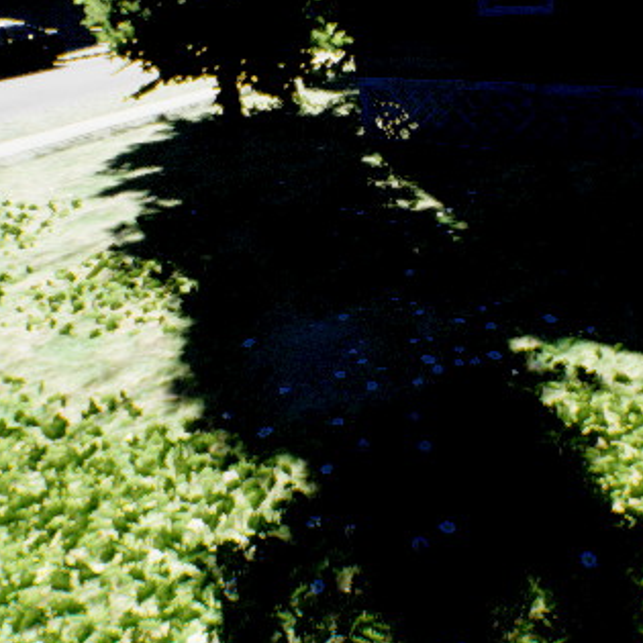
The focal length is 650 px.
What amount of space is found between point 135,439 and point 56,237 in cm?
425

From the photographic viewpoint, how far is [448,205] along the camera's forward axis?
293 inches

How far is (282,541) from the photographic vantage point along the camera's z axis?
3.59 meters

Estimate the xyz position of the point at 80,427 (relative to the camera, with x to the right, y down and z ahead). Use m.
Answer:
(-1.56, 0.64, 4.63)

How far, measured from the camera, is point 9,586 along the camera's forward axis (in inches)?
140

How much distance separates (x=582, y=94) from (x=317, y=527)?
22.2ft

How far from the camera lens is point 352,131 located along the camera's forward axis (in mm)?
10869

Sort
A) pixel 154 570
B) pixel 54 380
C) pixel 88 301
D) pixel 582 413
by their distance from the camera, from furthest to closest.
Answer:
pixel 88 301
pixel 54 380
pixel 582 413
pixel 154 570

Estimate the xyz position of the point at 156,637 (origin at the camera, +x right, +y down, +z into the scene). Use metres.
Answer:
(-0.70, 1.33, 3.23)

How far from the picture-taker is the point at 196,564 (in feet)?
11.7

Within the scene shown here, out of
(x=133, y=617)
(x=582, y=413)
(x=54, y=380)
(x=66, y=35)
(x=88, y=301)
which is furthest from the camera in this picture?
(x=66, y=35)

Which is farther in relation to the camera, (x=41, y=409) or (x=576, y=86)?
(x=576, y=86)

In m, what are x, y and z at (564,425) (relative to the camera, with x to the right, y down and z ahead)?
(1.49, 0.60, 4.06)

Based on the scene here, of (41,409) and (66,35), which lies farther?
(66,35)

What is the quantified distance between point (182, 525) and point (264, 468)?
527 mm

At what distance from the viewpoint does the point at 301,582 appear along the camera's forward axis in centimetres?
331

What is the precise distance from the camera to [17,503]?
406 cm

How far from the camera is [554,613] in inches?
123

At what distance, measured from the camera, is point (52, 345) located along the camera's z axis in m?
5.65

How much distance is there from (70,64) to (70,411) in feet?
72.4

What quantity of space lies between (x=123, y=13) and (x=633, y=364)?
1033 centimetres

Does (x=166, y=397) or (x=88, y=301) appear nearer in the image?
(x=166, y=397)

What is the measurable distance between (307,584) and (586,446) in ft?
5.90
